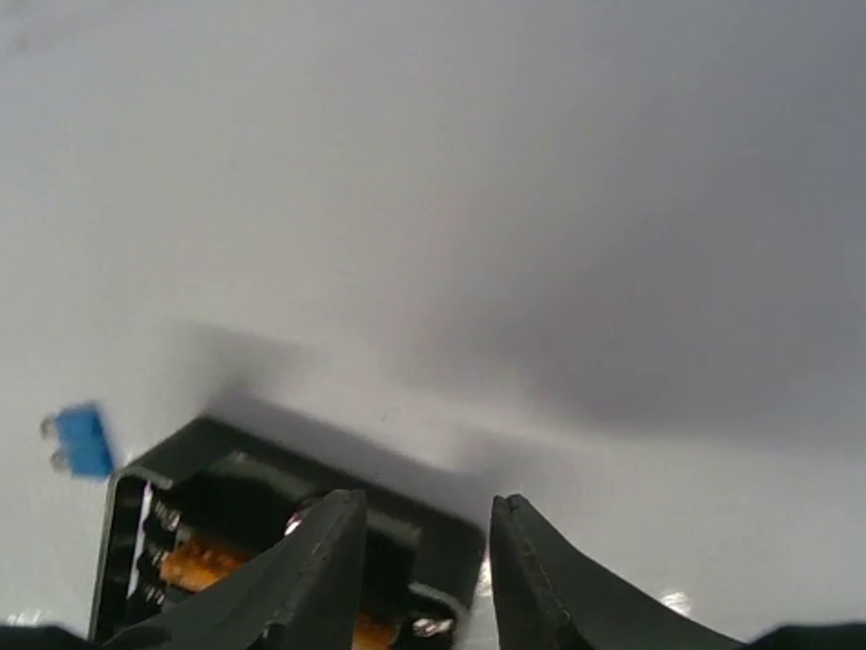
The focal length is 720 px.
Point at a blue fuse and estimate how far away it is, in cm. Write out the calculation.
Pixel: (83, 453)
Edge pixels: (66, 408), (87, 478)
Apparent size = sqrt((87 - 66)^2 + (478 - 408)^2) = 73 px
True size: about 2.0 cm
Depth = focal length * true size / apparent size = 720 * 2.0 / 73 = 19.7 cm
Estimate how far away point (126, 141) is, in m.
0.165
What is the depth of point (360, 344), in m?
0.171
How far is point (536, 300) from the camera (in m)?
0.158
